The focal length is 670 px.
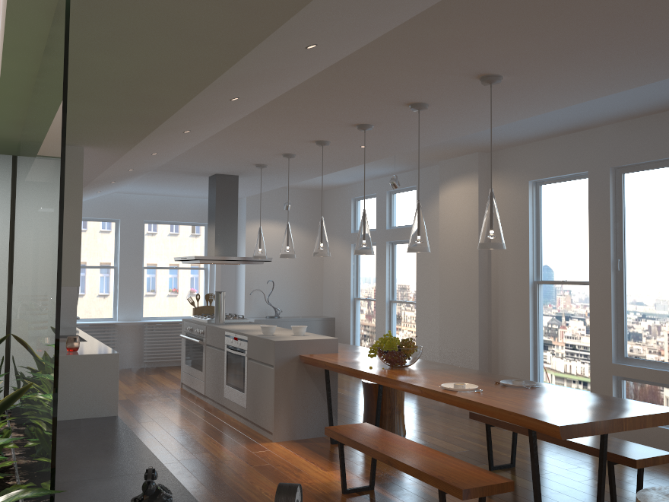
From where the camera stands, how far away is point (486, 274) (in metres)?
7.20

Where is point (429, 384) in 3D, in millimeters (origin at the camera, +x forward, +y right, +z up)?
(4233, 596, -833)

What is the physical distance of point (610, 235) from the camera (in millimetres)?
5810

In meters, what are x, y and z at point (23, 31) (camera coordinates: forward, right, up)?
(2.47, -1.15, 0.81)

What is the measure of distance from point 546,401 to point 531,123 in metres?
2.93

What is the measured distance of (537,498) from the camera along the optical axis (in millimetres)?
3465

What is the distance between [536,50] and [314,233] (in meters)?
7.38

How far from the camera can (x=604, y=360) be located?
19.1 feet

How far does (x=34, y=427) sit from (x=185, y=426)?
377 cm

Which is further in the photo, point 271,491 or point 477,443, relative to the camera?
point 477,443

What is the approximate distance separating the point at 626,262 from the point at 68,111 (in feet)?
14.9

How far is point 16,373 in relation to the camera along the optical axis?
3.82 m

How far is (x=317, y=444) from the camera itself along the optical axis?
18.1ft

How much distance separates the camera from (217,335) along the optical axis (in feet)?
22.8

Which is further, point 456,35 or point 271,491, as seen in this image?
point 271,491

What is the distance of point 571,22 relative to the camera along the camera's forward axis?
3.01m

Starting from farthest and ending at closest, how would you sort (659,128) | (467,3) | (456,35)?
(659,128) → (456,35) → (467,3)

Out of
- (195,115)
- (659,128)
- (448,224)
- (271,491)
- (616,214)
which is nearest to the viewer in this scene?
(195,115)

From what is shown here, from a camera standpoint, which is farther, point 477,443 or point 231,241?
point 231,241

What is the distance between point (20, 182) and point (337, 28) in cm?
240

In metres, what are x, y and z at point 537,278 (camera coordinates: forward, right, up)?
(6.69, 2.01, -0.27)

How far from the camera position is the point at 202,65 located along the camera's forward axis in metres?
2.85

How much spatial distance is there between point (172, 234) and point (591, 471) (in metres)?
7.15
